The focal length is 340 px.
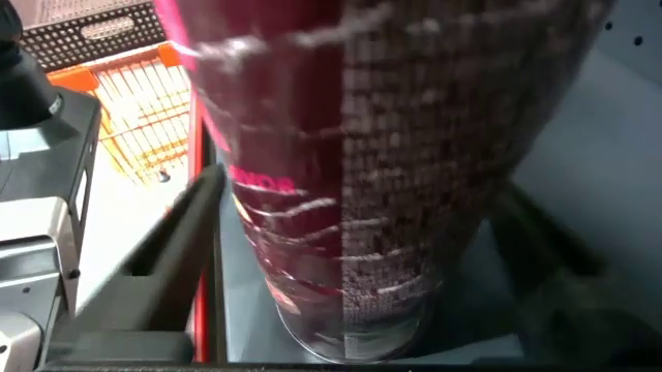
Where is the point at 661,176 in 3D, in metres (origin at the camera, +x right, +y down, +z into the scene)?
(0.183, -0.005, 0.185)

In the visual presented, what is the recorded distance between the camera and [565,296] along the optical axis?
7.7cm

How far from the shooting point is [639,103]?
8.68 inches

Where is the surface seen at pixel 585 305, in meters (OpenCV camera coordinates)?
(0.056, 0.026, 0.073)

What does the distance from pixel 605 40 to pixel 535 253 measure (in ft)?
0.82

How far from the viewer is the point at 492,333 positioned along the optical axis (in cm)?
14.0

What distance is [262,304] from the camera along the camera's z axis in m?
0.15

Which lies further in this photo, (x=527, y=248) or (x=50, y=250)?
(x=50, y=250)

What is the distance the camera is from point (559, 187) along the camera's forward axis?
0.19 metres

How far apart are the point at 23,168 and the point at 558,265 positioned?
1.664 ft

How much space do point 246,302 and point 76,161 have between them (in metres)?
0.37

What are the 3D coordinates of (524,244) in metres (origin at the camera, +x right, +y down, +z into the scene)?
(0.054, 0.016, 0.092)

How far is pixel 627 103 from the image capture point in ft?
0.73

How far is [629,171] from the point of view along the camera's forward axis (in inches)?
7.45

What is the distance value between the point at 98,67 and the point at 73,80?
1.69 inches

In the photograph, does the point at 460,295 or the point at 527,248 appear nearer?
the point at 527,248

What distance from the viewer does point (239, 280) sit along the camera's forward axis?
157 millimetres

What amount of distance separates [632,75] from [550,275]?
23.9 cm

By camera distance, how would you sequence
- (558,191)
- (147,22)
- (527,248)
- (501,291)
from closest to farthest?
(527,248), (501,291), (558,191), (147,22)

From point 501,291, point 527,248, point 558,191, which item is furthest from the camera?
point 558,191

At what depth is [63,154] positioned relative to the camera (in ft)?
1.33

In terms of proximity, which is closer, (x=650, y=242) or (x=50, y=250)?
(x=650, y=242)

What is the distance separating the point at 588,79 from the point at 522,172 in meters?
0.11
